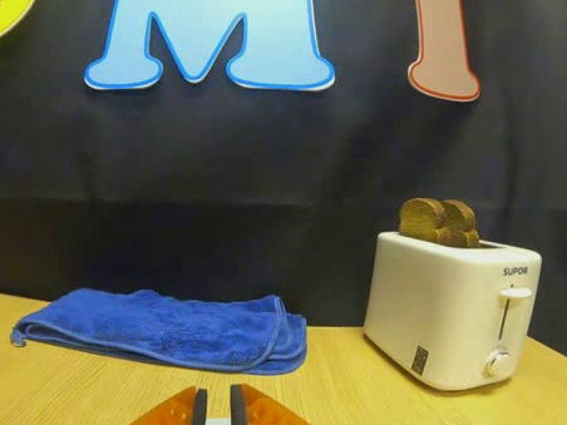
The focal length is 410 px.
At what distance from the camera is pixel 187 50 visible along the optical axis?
50.6 cm

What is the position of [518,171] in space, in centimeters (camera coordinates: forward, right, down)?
(61.6, 42.0, -8.2)

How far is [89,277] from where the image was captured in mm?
533

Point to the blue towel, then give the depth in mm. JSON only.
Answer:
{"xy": [163, 331], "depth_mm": 416}

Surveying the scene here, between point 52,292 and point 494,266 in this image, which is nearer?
point 494,266

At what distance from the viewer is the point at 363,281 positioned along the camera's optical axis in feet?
1.906

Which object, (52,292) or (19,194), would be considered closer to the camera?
(19,194)

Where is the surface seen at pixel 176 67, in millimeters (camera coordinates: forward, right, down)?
(507, -142, -231)

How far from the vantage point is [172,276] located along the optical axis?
54.5 cm

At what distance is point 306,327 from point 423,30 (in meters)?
0.568

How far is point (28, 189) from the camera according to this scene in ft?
1.618

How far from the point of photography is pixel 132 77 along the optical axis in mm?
496

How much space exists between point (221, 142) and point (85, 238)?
24.9 centimetres

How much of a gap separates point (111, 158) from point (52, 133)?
4.00 inches

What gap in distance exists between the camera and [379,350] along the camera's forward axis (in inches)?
19.26

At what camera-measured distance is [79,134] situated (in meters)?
0.495

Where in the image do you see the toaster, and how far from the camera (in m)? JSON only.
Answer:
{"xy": [454, 309], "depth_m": 0.352}

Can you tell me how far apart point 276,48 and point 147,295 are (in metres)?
0.440

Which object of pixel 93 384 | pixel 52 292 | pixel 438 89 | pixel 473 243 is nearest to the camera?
pixel 93 384
